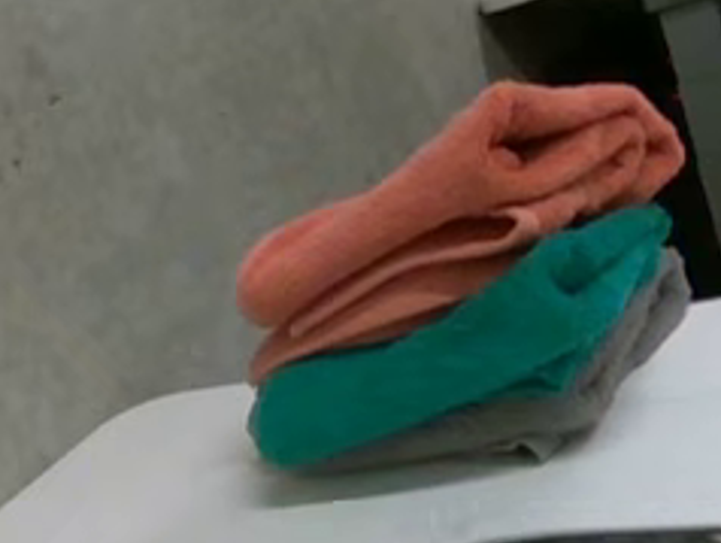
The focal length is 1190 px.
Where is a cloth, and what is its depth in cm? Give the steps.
Pixel: (537, 159)
Edges: (245, 316), (646, 102)
Span in pixels = sqrt((646 - 245)**2 + (316 - 102)**2) = 455 px
True span ~ 24.4 cm
Depth = focal length * true span / span in pixels = 1190 * 24.4 / 455 = 63.8 cm
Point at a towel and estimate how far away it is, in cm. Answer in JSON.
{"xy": [531, 426], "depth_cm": 58.4}
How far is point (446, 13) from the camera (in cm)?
163.7
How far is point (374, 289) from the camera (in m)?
0.60
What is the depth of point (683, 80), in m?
1.64
